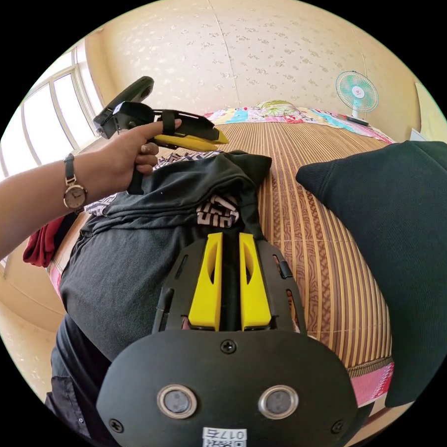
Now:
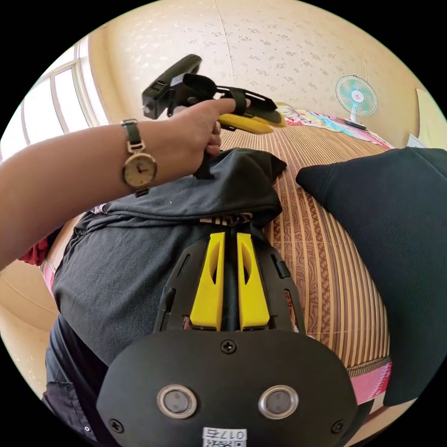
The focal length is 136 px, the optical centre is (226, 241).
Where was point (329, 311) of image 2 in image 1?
[329, 309]
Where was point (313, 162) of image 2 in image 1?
[314, 160]
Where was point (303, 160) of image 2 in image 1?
[304, 158]
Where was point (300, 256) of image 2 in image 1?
[300, 255]
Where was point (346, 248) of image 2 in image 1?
[346, 245]
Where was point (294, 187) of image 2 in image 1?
[295, 186]
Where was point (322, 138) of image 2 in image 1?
[323, 135]
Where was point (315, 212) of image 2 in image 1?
[316, 209]
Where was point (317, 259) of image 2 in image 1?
[317, 257]
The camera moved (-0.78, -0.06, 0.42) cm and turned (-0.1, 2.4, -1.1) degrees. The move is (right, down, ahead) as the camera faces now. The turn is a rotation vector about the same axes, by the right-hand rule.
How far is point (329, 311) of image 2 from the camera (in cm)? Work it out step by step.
Same point in image 1: (329, 309)
Lens distortion: too large to triangulate
Estimated depth ≈ 11.9 cm
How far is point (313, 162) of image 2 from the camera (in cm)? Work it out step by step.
Same point in image 1: (314, 160)
Lens distortion: too large to triangulate
Estimated depth ≈ 29.7 cm
